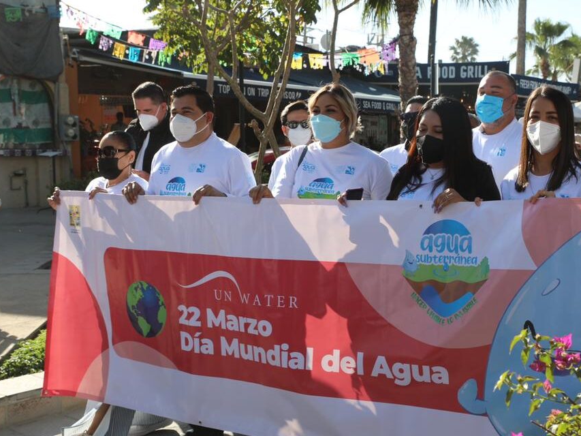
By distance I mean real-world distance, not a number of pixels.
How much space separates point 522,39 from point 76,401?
927 inches

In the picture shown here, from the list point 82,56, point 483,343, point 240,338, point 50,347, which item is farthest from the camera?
point 82,56

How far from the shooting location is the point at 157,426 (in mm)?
4873

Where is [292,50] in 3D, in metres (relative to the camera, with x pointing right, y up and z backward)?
(0.02, 1.67, -8.13)

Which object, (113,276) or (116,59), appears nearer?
(113,276)

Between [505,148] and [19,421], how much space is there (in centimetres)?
346

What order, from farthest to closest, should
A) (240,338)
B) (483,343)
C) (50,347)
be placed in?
(50,347), (240,338), (483,343)

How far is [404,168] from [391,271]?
0.58 metres

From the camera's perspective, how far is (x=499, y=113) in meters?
5.23

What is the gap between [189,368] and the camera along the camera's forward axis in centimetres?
425

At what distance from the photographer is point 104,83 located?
20587mm

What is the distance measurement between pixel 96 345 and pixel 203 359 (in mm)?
785

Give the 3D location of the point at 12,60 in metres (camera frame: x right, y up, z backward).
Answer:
(-5.61, 3.17, -16.76)

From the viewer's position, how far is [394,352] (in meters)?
3.62

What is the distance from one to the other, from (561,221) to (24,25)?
15.5 m

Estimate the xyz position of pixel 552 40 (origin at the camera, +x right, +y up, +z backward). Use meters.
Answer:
(17.78, 12.05, -54.05)

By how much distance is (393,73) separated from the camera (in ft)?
88.0

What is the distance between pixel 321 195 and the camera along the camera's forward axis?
4287mm

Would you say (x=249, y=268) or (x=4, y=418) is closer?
(x=249, y=268)

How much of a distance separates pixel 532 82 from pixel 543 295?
26.6 metres

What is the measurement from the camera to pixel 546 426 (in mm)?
1953

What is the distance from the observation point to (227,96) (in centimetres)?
2004

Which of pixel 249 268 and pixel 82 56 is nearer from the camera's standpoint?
pixel 249 268
